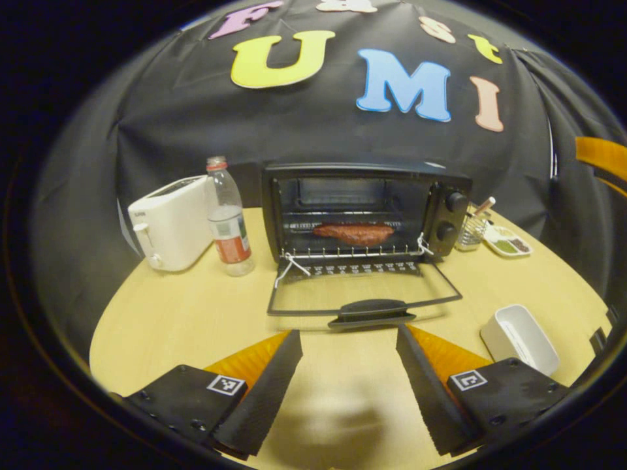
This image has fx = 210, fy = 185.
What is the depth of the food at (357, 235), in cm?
36.5
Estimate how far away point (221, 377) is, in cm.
6.4
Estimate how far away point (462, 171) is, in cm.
69.7
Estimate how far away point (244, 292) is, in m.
0.328
